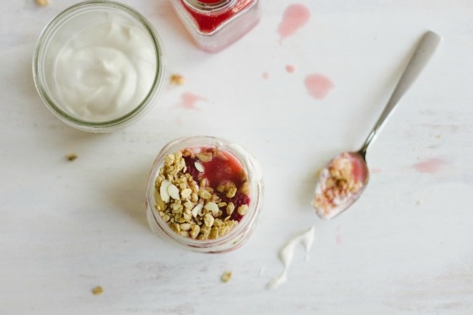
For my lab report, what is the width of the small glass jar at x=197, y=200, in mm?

around 80 millimetres

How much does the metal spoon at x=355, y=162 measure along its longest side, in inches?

around 6.2 inches

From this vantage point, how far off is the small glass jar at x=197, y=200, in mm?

around 570 millimetres

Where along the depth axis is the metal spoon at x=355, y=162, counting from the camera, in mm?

around 609 millimetres

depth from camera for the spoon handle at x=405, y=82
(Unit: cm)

around 60.7 centimetres

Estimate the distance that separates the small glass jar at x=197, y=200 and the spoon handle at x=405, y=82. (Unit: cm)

around 17.5 centimetres

